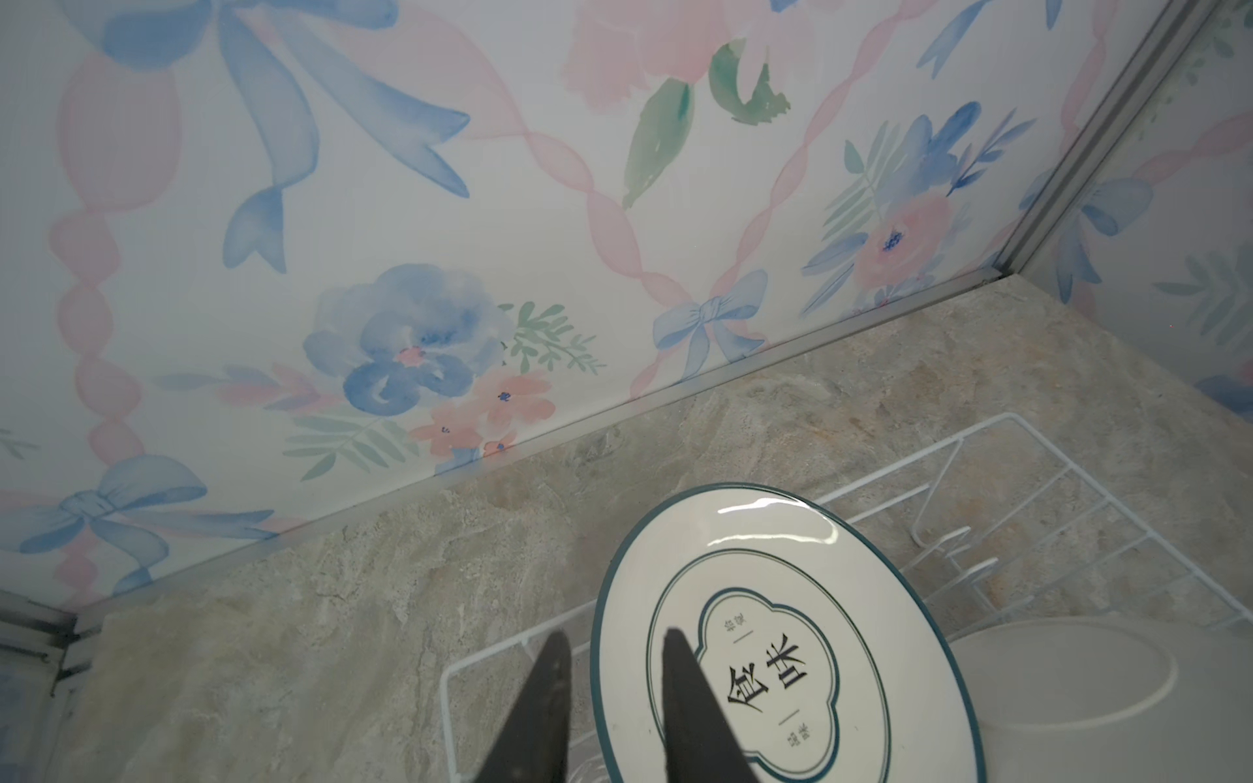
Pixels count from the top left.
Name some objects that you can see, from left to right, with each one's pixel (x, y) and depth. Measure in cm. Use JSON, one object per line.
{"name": "white plate", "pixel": [821, 661], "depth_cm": 24.7}
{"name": "white wire dish rack", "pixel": [990, 522], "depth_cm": 40.5}

